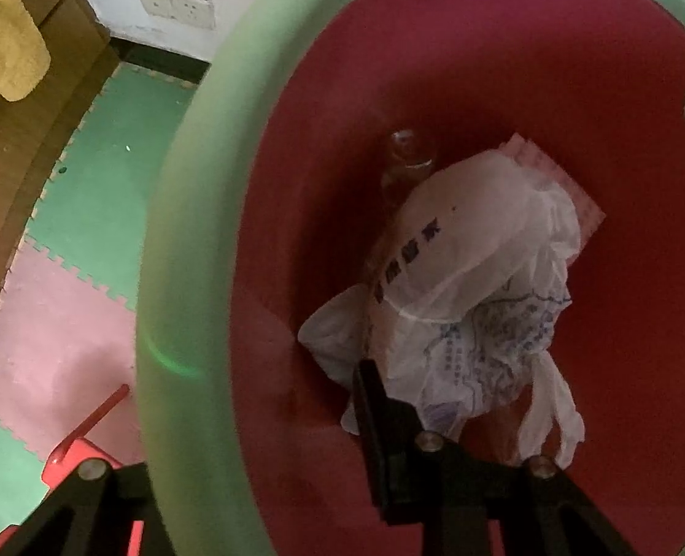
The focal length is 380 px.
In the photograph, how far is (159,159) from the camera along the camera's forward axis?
2.610 feet

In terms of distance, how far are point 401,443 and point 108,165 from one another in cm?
96.5

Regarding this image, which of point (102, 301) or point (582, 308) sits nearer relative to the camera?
point (582, 308)

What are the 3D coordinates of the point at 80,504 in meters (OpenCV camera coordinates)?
(-0.052, 0.047, 0.051)

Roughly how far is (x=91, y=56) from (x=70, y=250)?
49.9cm

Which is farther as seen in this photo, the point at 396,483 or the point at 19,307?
the point at 19,307

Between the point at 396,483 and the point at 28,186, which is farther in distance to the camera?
the point at 28,186

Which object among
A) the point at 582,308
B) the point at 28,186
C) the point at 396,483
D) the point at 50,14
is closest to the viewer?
the point at 396,483

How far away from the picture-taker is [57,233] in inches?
29.19

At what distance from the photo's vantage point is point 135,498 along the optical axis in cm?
6.2

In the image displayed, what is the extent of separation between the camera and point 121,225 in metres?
0.777

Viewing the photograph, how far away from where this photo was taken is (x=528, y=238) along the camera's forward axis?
124 millimetres

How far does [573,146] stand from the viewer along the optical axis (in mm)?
143

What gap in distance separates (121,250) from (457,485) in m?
0.903

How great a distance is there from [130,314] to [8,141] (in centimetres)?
50.6

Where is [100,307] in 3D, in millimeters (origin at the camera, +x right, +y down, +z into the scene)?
(-580, 74, 763)

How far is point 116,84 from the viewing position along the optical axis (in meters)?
0.776

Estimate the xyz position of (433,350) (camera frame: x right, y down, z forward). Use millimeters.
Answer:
(36, 29, 145)

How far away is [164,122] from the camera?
799 millimetres

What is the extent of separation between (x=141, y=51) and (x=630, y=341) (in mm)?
1072

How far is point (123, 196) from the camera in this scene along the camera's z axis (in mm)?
779

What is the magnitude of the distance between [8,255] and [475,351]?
104.5 cm

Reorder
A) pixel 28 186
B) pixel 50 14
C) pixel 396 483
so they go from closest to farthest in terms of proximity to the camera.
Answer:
pixel 396 483, pixel 50 14, pixel 28 186
